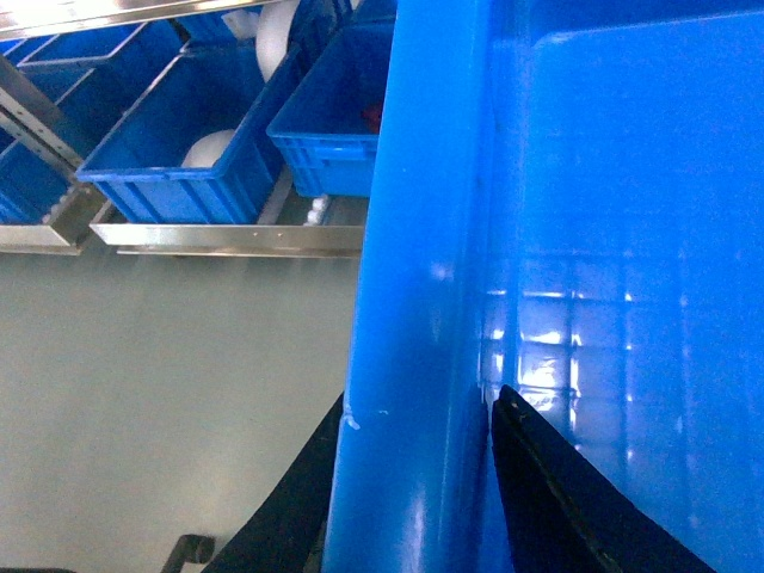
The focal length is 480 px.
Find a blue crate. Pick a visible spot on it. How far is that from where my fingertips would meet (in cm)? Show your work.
Where the fingertips would meet: at (433, 405), depth ~ 10.0 cm
Blue crate: at (325, 140), depth ~ 92.7 cm
Ahead = object depth - fingertip depth = 92.7 - 10.0 = 82.7 cm
Right of the fingertips ~ -13.6 cm
Down from the fingertips ~ -32.5 cm
Total distance = sqrt(ahead**2 + right**2 + down**2) = sqrt(82.7**2 + (-13.6)**2 + (-32.5)**2) = 89.9 cm
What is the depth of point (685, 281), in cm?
20.6
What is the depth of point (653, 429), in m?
0.190
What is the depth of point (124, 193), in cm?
100.4
